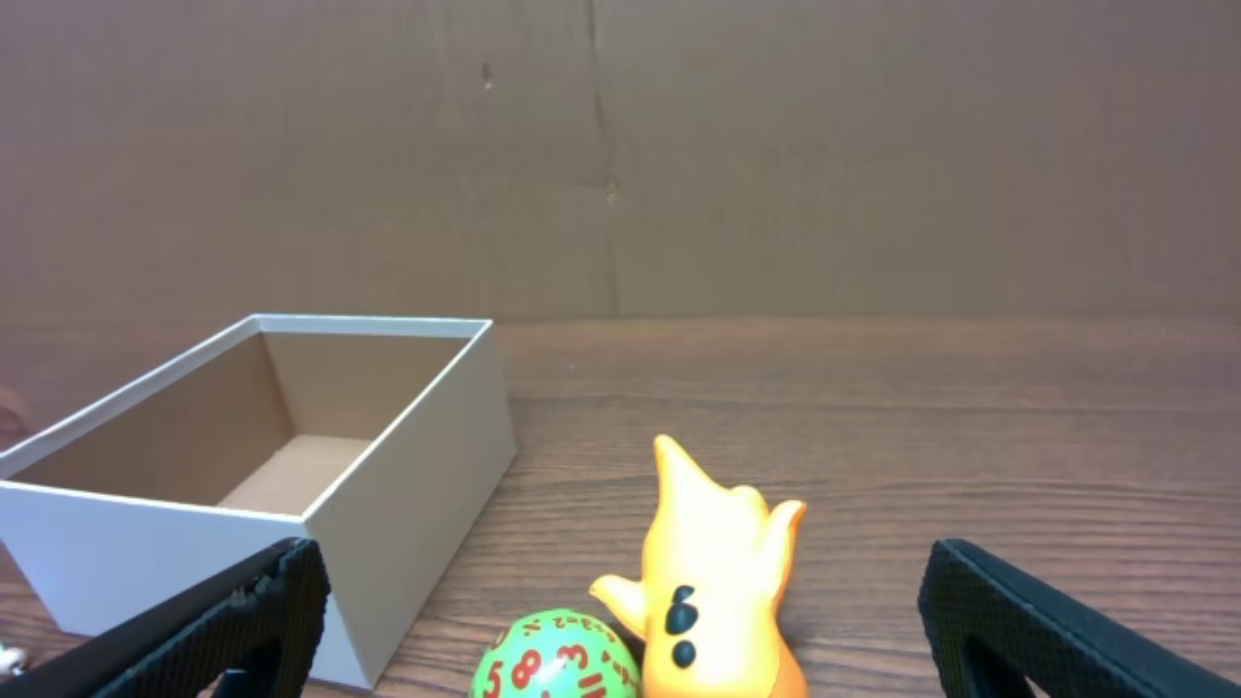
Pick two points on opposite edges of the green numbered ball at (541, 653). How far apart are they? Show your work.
Actual size ≈ 5.1 cm
Opposite edges: (487, 653), (627, 653)
Size in the image = 627 − 487 = 140 px
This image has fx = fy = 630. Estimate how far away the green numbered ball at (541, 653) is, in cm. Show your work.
Distance = focal length × actual size / size in the image = 630 × 5.1 / 140 = 22.9 cm
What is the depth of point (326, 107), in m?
0.587
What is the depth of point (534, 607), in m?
0.322
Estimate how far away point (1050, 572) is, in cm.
31.5
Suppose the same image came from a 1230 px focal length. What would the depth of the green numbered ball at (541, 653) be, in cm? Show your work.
Distance = focal length × actual size / size in the image = 1230 × 5.1 / 140 = 44.8 cm
